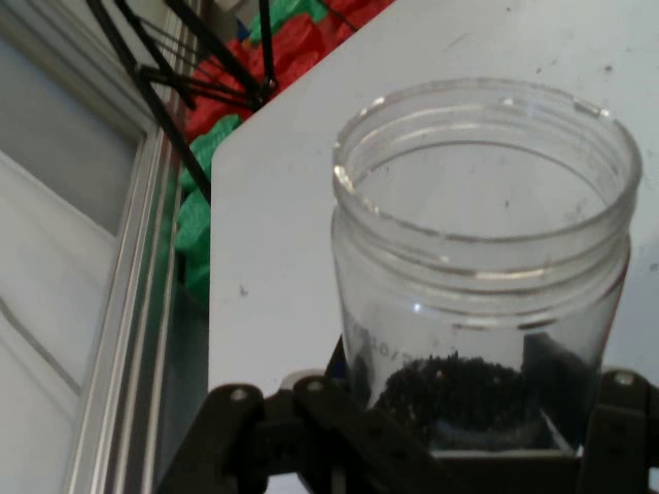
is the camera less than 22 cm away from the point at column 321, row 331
No.
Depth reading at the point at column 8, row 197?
Approximately 73 cm.
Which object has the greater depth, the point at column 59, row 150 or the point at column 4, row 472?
The point at column 59, row 150 is the farther one.
